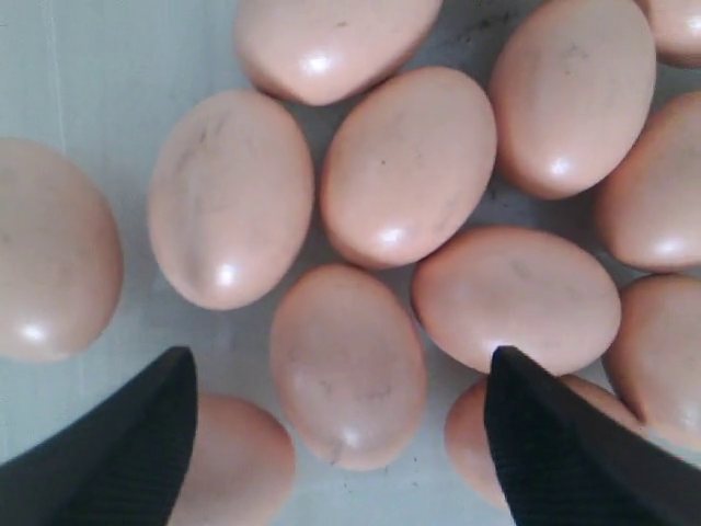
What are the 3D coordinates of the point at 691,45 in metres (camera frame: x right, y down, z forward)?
(0.091, -0.052, 0.144)

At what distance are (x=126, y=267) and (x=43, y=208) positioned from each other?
0.132 ft

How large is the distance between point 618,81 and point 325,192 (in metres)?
0.08

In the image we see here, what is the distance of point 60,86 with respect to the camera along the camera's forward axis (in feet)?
0.55

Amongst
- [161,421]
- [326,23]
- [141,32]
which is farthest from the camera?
[141,32]

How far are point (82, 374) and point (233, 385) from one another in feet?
0.15

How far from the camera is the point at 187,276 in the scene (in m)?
0.13

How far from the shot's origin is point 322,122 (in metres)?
0.17

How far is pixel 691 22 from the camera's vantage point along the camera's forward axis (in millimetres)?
142

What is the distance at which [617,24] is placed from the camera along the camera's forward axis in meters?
0.14

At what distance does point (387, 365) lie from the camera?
0.14 metres

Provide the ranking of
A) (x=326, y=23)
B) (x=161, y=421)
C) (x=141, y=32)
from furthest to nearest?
(x=141, y=32) → (x=326, y=23) → (x=161, y=421)

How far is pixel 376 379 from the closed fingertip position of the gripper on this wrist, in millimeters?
20

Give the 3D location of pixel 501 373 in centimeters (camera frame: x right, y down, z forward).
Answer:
(3.1, 2.7, 11.2)

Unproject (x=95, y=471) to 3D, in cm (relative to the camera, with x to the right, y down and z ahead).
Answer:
(-3.5, 3.2, 7.5)

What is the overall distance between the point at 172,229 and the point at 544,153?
96 mm

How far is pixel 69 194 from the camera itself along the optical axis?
14.0 cm

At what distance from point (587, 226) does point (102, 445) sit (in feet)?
0.53

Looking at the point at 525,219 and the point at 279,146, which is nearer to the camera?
the point at 279,146

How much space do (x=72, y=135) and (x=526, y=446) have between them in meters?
0.15

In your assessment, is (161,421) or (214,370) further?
(214,370)

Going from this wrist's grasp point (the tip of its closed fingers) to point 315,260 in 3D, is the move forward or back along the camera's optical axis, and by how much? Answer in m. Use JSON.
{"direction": "forward", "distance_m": 0.055}

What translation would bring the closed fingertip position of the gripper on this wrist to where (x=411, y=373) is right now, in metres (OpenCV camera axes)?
(0.017, 0.003, 0.021)

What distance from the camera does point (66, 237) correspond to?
136 millimetres

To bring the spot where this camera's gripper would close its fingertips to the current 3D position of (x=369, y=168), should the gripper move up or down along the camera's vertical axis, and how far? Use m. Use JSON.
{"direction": "up", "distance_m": 0.050}

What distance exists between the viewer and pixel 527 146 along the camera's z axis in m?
0.14
